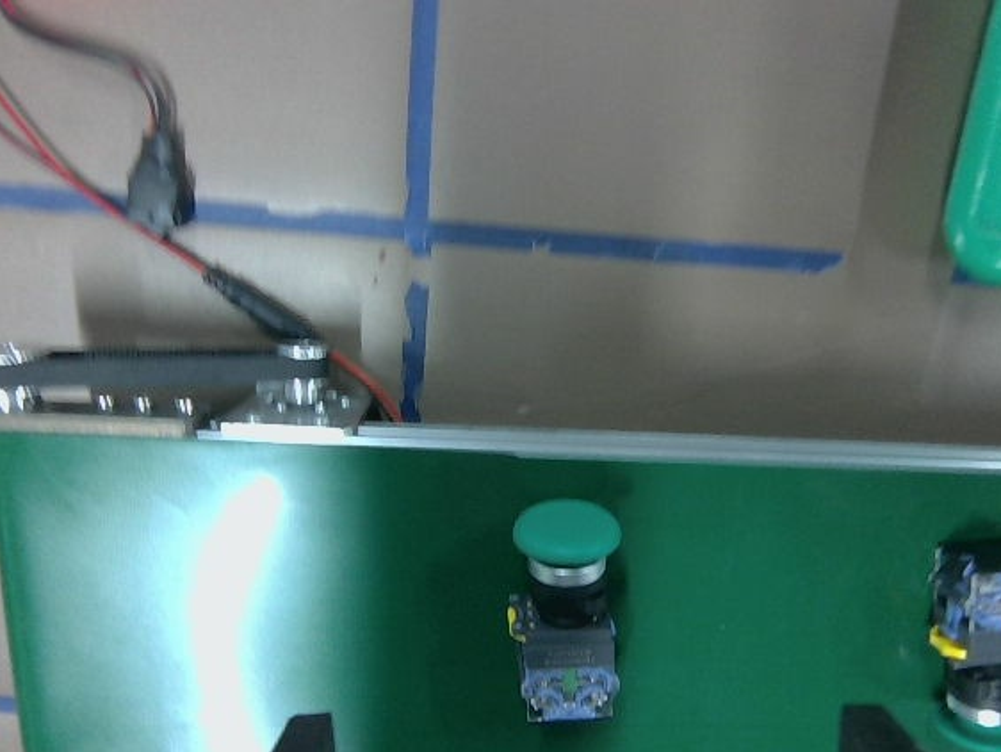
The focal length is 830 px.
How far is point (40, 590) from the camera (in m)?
0.308
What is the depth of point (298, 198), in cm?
34.6
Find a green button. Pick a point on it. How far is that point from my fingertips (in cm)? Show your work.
Where the fingertips would meet: pixel (580, 727), depth ~ 16.0 cm
Green button: pixel (565, 533), depth ~ 30.3 cm
Forward = object depth - fingertip depth = 30.3 - 16.0 = 14.3 cm
Right of the fingertips ~ 0.6 cm
Down from the fingertips ~ -2.0 cm
Straight-line distance = sqrt(forward**2 + right**2 + down**2) = sqrt(14.3**2 + 0.6**2 + (-2.0)**2) = 14.5 cm
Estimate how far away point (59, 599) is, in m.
0.309
